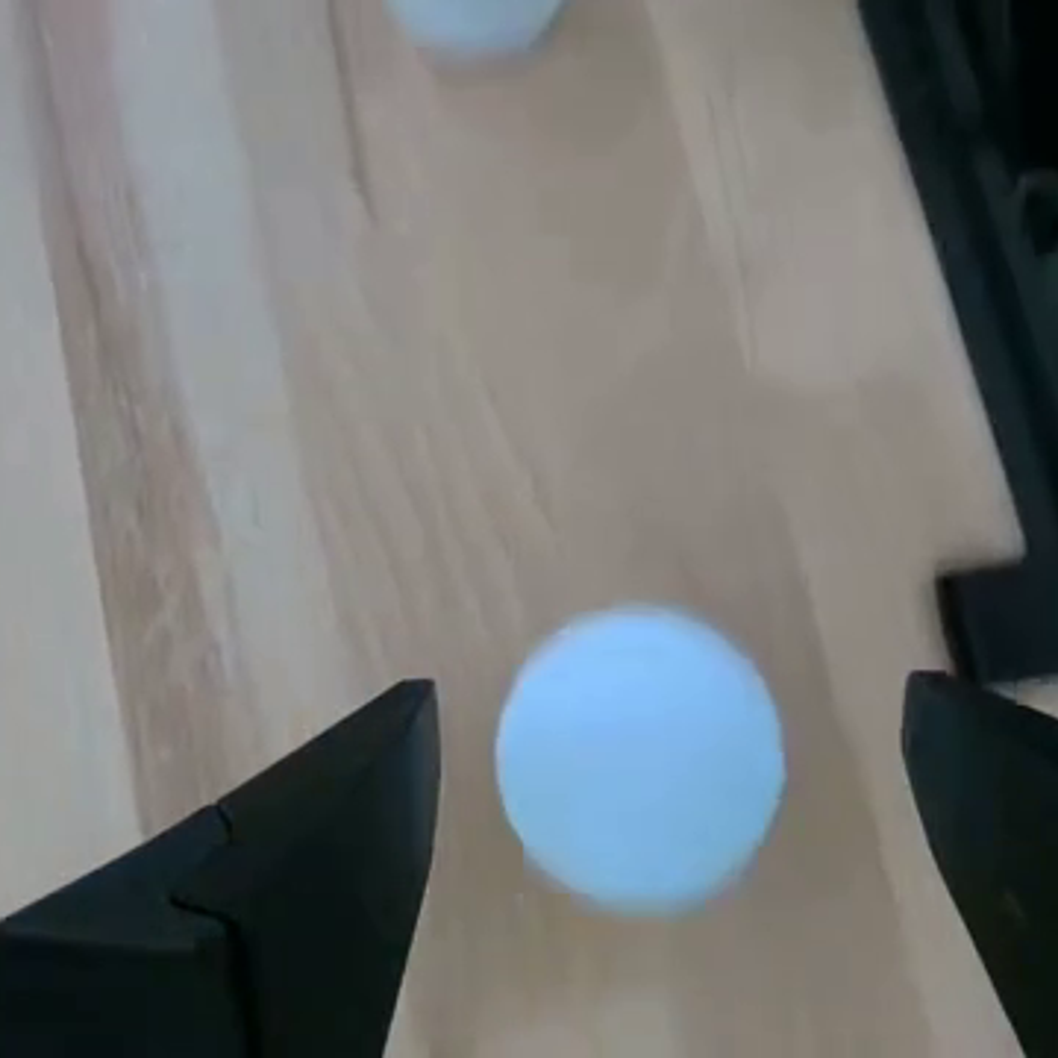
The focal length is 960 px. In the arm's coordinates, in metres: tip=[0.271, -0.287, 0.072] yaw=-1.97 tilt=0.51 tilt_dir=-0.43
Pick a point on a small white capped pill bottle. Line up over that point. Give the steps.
Small white capped pill bottle: at (636, 753)
Spot straight below the gripper: (663, 704)
Gap right in the image ≈ -0.004 m
Gap up in the image ≈ -0.006 m
Image right, in the arm's axes = (cos(yaw), sin(yaw)) = (cos(-1.97), sin(-1.97)) = (-0.389, -0.921)
Image up, in the arm's axes = (-sin(yaw), cos(yaw)) = (0.921, -0.389)
Move = gap right · image right + gap up · image up = -0.004 · (-0.389, -0.921) + (-0.006) · (0.921, -0.389) = (-0.004, 0.006) m
Target = tip + move = (0.271, -0.287) + (-0.004, 0.006) = (0.267, -0.281) m
Distance to move = √((-0.004)² + 0.006²) = 0.007 m
Lined up before the move (within 0.02 m)? 0.007 < 0.02, so yes
